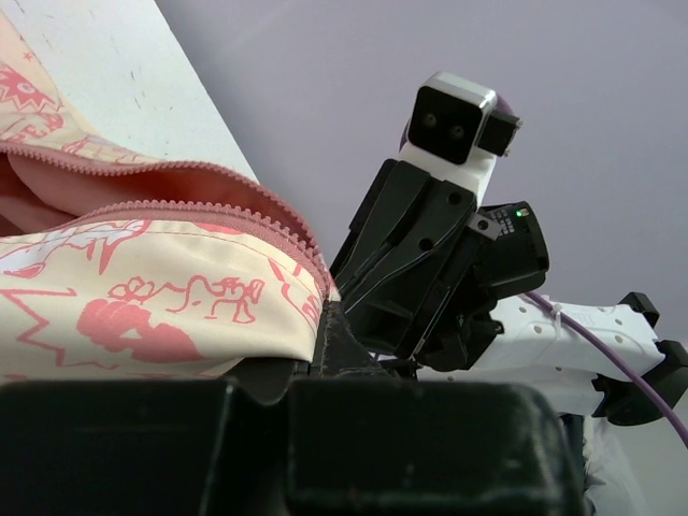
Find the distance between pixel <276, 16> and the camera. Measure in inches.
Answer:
approx. 26.6 in
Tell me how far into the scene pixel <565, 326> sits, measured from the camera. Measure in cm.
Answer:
approx. 39.0 cm
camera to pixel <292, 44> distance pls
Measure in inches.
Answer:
approx. 26.9 in
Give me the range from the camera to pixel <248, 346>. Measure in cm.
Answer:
approx. 10.2 cm
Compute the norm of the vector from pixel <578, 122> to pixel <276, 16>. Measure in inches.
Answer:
approx. 19.6 in
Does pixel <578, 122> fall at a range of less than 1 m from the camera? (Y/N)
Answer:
Y
